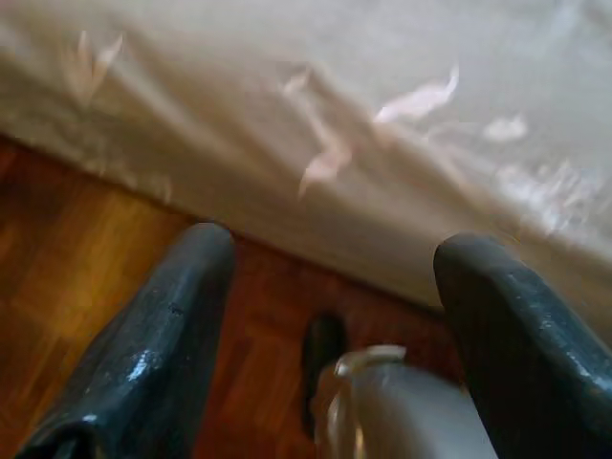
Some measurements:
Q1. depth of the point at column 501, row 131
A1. 0.263 m

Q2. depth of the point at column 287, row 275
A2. 0.677 m

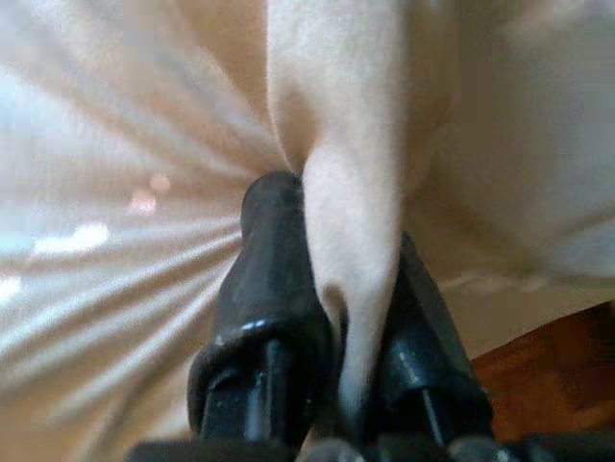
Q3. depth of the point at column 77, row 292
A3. 0.096 m

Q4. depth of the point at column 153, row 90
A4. 0.088 m

